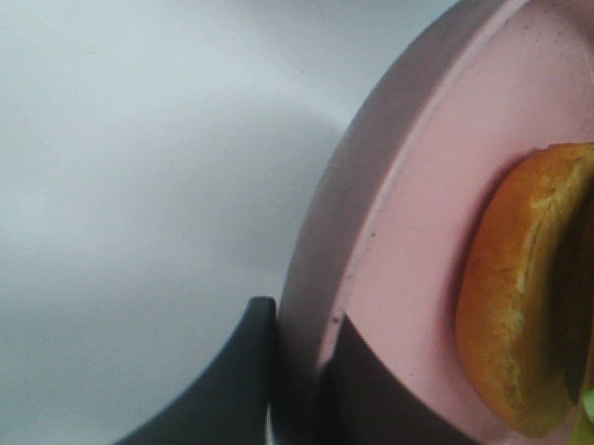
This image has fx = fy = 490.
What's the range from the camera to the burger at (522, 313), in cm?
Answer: The burger at (522, 313) sits about 15.0 cm away.
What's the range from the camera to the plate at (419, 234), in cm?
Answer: The plate at (419, 234) sits about 14.6 cm away.
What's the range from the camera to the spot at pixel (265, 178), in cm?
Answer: The spot at pixel (265, 178) sits about 26.8 cm away.
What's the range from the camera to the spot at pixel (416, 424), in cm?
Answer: The spot at pixel (416, 424) sits about 7.1 cm away.
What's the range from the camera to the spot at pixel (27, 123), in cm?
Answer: The spot at pixel (27, 123) sits about 18.8 cm away.
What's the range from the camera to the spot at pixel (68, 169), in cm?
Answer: The spot at pixel (68, 169) sits about 20.1 cm away.
